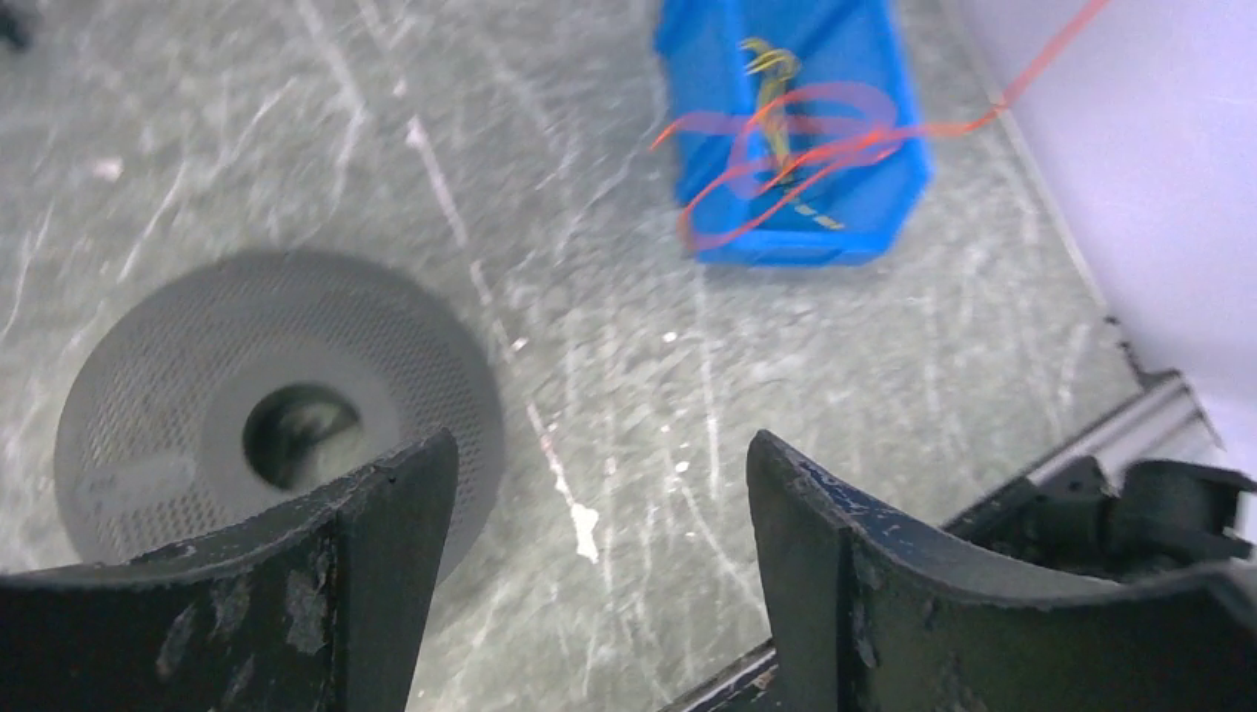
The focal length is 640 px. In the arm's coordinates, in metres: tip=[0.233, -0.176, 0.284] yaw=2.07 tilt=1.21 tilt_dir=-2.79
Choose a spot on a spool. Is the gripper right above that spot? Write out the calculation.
Spool: at (274, 393)
Where the gripper would land: (473, 501)
Offset right in the image ≈ -0.102 m
Offset up in the image ≈ 0.049 m
Image right, in the arm's axes = (cos(yaw), sin(yaw)) = (cos(2.07), sin(2.07)) = (-0.479, 0.878)
Image up, in the arm's axes = (-sin(yaw), cos(yaw)) = (-0.878, -0.479)
Move = offset right × image right + offset up × image up = -0.102 × (-0.479, 0.878) + 0.049 × (-0.878, -0.479) = (0.006, -0.113) m
Target = tip + move = (0.233, -0.176) + (0.006, -0.113) = (0.239, -0.289) m
Length of the move = √(0.006² + (-0.113)²) = 0.113 m
Lined up (within 0.02 m)? 0.113 ≥ 0.02, so no
